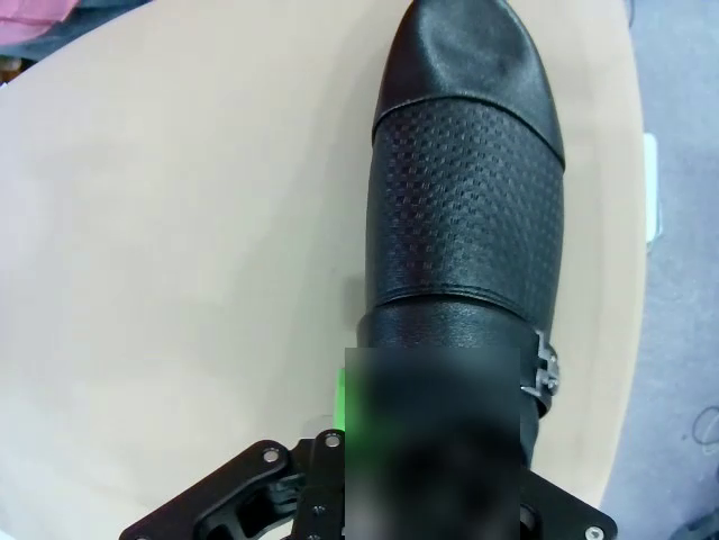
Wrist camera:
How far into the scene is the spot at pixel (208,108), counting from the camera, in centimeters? Maybe 19 cm.
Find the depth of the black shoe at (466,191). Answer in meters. Its depth is about 0.13 m.
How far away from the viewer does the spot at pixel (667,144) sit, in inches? That's 36 in.
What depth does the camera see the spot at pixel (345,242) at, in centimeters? Estimated at 20 cm.
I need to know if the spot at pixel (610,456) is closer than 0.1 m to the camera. nope
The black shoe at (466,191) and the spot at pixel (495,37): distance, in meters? It comes to 0.07 m.
